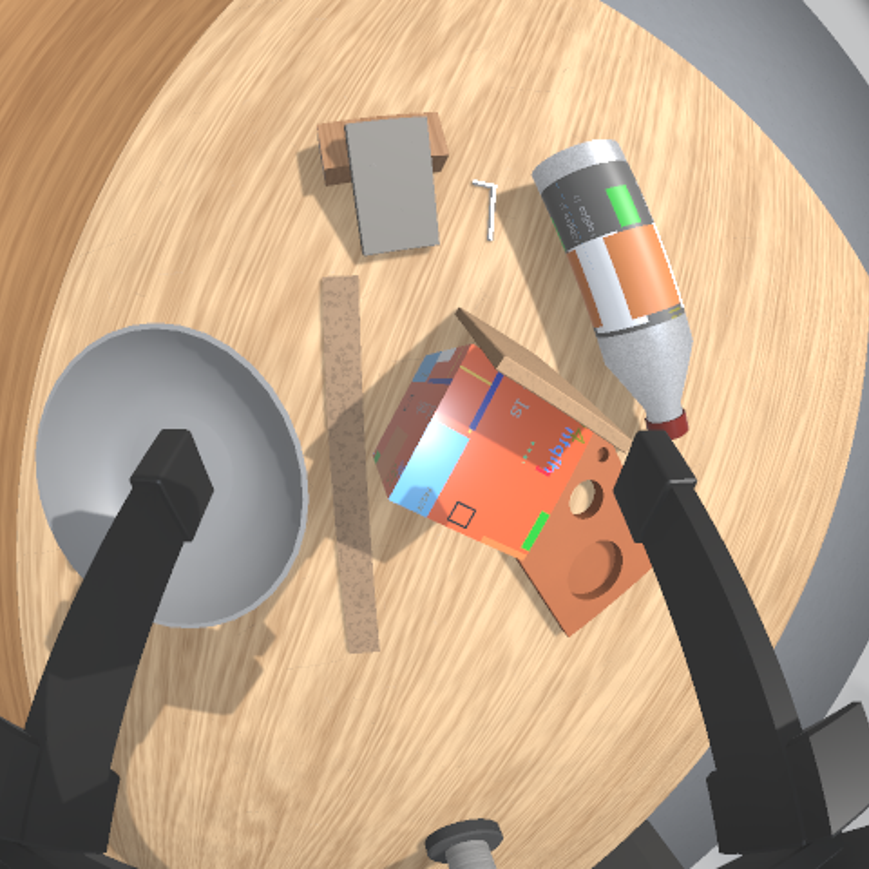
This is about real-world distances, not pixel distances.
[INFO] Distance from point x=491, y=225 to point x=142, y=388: 23.8 cm
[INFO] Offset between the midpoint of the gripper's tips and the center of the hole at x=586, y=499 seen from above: 15.6 cm
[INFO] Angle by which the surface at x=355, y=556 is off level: 0 deg
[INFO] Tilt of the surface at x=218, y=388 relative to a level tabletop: 38 deg
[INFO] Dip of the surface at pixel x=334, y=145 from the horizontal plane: 0 deg
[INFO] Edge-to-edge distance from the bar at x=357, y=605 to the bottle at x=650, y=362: 12.6 cm
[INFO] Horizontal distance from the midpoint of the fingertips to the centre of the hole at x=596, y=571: 19.9 cm
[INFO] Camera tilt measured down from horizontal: 76 deg
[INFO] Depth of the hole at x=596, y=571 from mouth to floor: 1.1 cm
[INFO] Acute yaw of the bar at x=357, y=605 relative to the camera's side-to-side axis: 88 deg
